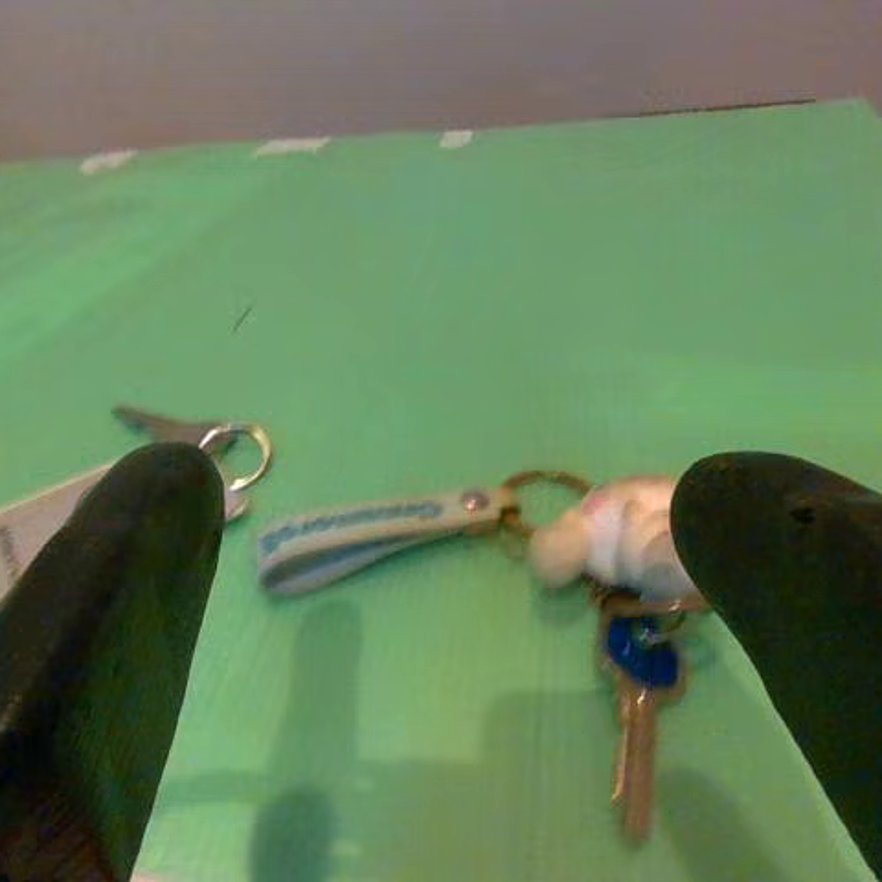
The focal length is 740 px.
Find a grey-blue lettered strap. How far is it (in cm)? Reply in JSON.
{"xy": [313, 550], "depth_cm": 17.2}
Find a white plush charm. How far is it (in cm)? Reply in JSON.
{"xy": [614, 537], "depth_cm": 15.1}
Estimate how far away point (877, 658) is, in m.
0.07
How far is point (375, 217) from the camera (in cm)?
36.4
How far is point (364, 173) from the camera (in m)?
0.42
